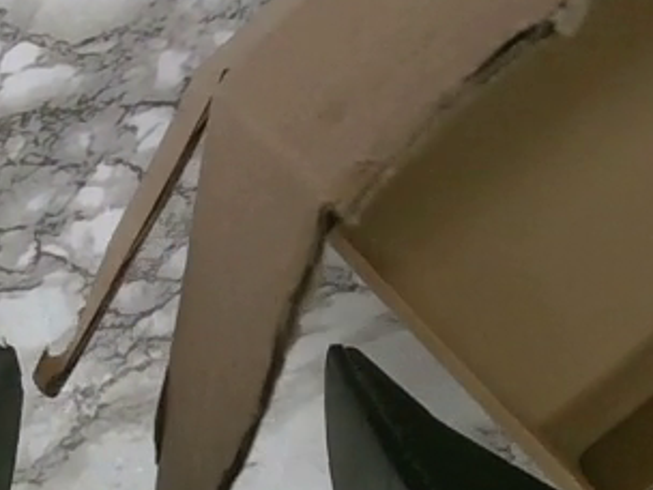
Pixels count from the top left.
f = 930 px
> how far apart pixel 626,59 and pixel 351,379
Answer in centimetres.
25.1
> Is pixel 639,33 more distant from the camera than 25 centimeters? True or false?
True
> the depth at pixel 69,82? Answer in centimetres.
35.6
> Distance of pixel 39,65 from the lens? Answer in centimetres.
35.7
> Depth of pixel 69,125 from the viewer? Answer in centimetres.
35.5
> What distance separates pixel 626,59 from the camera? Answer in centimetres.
34.3
